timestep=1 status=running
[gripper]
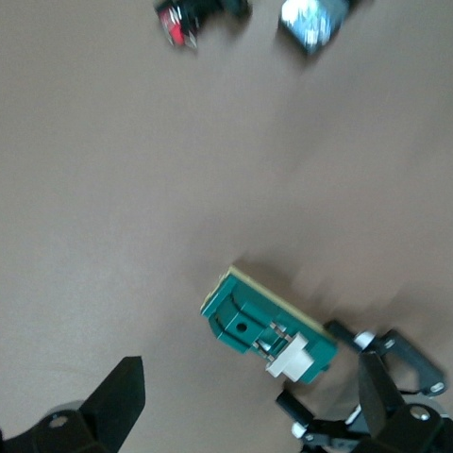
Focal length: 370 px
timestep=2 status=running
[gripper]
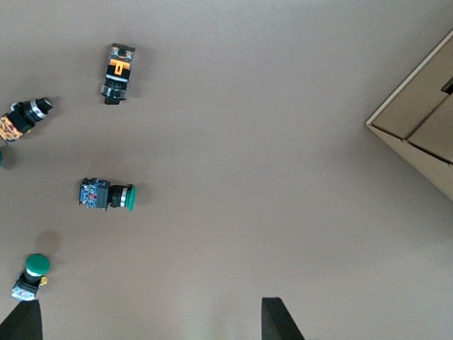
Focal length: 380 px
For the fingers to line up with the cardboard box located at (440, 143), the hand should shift 306 millimeters right.
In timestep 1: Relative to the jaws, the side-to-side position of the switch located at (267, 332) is 5 millimeters right.
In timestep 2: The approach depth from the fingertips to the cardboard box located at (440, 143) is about 252 millimeters.
